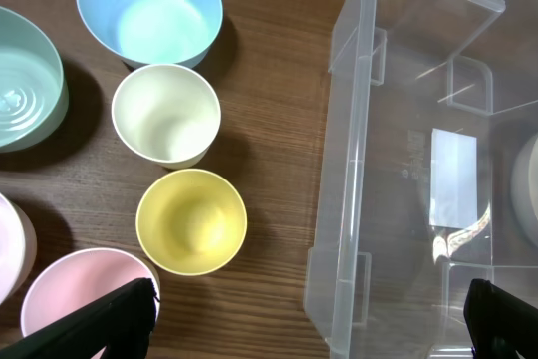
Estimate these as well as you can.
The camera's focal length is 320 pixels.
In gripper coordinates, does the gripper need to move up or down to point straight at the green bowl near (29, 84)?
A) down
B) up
B)
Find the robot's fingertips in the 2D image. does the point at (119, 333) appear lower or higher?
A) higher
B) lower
B)
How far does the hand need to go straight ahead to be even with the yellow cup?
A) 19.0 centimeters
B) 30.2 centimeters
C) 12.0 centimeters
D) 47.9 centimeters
A)
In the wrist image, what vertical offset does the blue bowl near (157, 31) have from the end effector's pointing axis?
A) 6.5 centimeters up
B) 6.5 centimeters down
A)
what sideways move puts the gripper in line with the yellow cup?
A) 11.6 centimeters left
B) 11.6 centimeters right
A)
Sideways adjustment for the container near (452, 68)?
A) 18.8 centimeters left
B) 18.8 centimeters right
B)
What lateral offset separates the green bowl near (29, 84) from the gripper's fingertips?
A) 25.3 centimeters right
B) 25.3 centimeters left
B)
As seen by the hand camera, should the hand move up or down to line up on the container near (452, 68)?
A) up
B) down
A)
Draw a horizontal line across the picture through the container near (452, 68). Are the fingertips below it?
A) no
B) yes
B)
